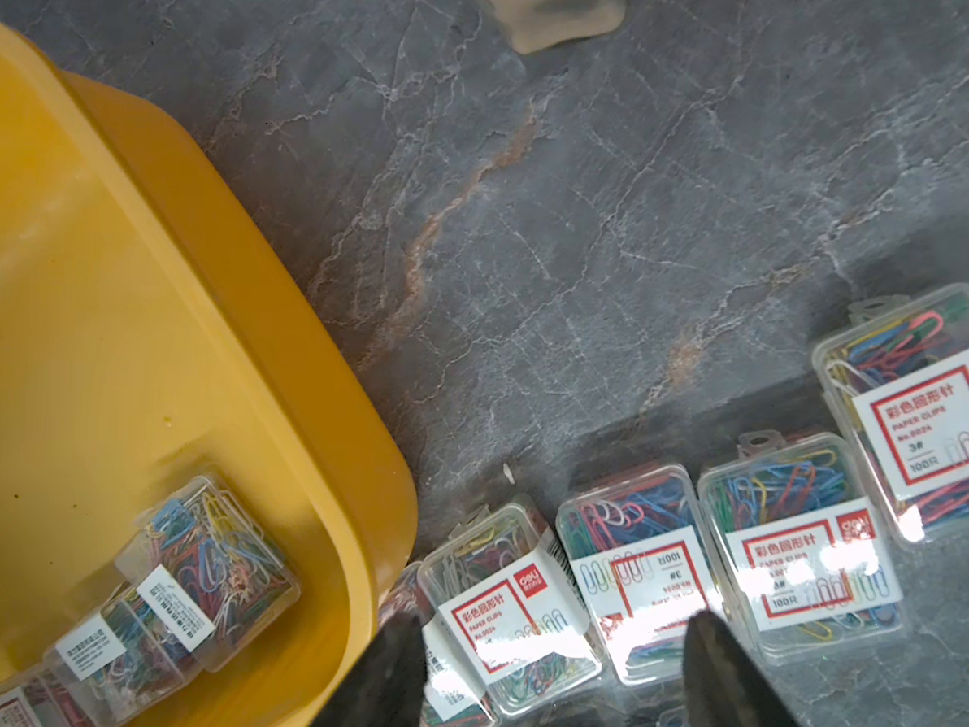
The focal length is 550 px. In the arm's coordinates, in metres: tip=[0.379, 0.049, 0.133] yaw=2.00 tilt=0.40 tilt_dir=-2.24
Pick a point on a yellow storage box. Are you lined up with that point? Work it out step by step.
Yellow storage box: pixel (57, 335)
Where the gripper would land: (616, 428)
Error right in the picture: about -0.263 m
Error up in the picture: about 0.028 m
Picture right, in the arm's axes = (cos(yaw), sin(yaw)) = (cos(2.00), sin(2.00)) = (-0.416, 0.909)
Picture up, in the arm's axes = (-sin(yaw), cos(yaw)) = (-0.909, -0.416)
Move = error right * picture right + error up * picture up = -0.263 * (-0.416, 0.909) + 0.028 * (-0.909, -0.416) = (0.084, -0.251) m
Goal = tip + move = (0.379, 0.049) + (0.084, -0.251) = (0.463, -0.202) m
Length of the move = sqrt(0.084^2 + (-0.251)^2) = 0.265 m
Lined up (within 0.02 m)? 0.265 >= 0.02, so no
